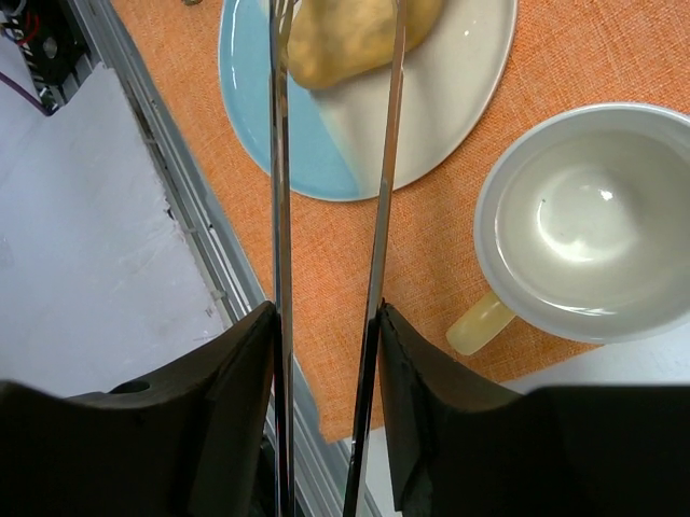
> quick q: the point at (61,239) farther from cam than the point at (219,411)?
yes
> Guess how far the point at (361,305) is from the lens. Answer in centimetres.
30 centimetres
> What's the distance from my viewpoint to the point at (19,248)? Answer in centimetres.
52 centimetres
